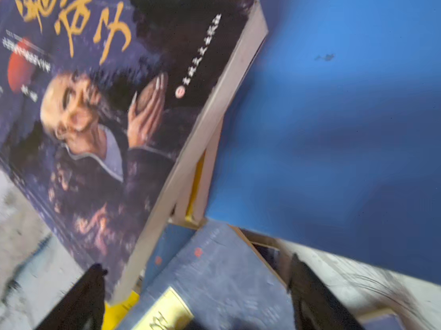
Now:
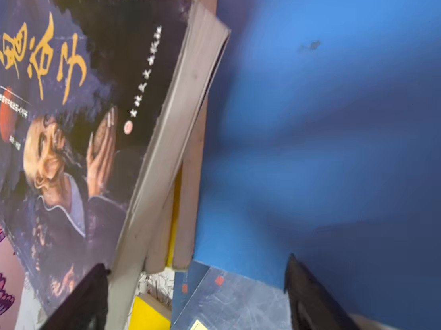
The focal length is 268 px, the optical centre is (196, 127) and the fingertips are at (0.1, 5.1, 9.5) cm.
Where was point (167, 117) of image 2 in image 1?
[218, 88]
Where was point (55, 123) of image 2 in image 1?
[88, 80]
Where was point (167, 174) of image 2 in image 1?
[207, 136]
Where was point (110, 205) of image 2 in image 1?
[155, 154]
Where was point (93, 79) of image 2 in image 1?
[139, 46]
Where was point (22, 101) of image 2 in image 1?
[43, 54]
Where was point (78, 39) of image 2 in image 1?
[123, 8]
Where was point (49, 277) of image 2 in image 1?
[73, 216]
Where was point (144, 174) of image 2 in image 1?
[194, 131]
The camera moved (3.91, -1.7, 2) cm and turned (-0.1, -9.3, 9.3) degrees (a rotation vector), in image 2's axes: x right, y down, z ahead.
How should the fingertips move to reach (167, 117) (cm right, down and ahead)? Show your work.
Match in image 1: (218, 88)
Lens distortion: small
Corrected for the turn = (218, 88) rotated by (0.1, 9.3, -9.3) degrees = (256, 80)
Shift in x = 256 - 167 = 89 px
Pixels from centre = 256 - 196 = 60 px
Depth = (focal length * move right - pixels from centre * move ahead) / shift = (268 * 3.91 - 60 * 2) / 89 = (1047.88 - 120) / 89 = 927.88 / 89 = 10.4 cm
Right of the camera = (x - centre x) * depth / focal length = (167 - 196) * 10.4 / 268 = -1.1 cm
Down from the camera = (y - centre y) * depth / focal length = (117 - 127) * 10.4 / 268 = -0.4 cm
Offset = (right, down, depth) - fingertips = (-1.1, -0.4, 10.4) - (0.1, 5.1, 9.5) = (-1.2, -5.5, 0.9) cm
Is that point where the fingertips would close? no
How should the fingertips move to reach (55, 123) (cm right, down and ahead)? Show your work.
Match in image 1: (88, 80)
Lens distortion: small
Corrected for the turn = (88, 80) rotated by (0.1, 9.3, -9.3) degrees = (130, 96)
Shift in x = 130 - 55 = 75 px
Pixels from centre = 130 - 196 = -66 px
Depth = (focal length * move right - pixels from centre * move ahead) / shift = (268 * 3.91 - (-66) * 2) / 75 = (1047.88 - (-132)) / 75 = 1179.88 / 75 = 15.7 cm
Right of the camera = (x - centre x) * depth / focal length = (55 - 196) * 15.7 / 268 = -8.3 cm
Down from the camera = (y - centre y) * depth / focal length = (123 - 127) * 15.7 / 268 = -0.2 cm
Offset = (right, down, depth) - fingertips = (-8.3, -0.2, 15.7) - (0.1, 5.1, 9.5) = (-8.4, -5.3, 6.2) cm
Is that point where the fingertips would close? no
